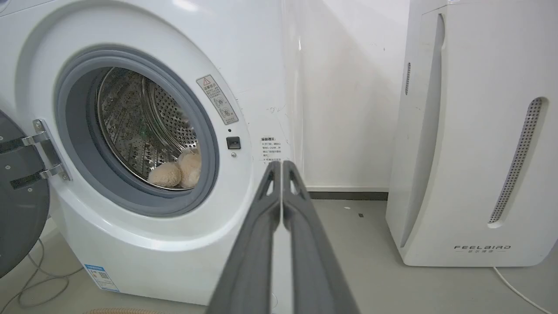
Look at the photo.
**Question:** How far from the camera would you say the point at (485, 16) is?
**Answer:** Approx. 14.0 in

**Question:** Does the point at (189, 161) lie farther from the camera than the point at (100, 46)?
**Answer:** Yep

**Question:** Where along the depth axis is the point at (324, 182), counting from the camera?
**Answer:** Approx. 36.8 in

